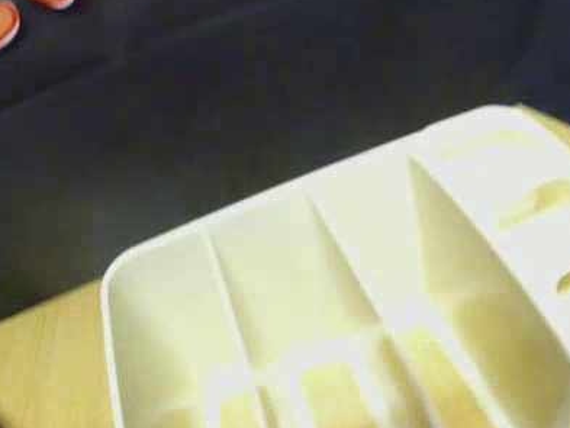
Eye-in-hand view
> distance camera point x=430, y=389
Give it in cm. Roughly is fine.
34
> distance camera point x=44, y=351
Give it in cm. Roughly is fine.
52
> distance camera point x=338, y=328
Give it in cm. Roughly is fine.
39
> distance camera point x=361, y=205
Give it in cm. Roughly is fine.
33
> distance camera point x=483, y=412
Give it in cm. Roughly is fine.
30
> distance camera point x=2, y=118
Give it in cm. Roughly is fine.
41
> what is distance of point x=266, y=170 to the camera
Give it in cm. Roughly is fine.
57
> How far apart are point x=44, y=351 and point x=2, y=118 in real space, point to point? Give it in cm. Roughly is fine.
34
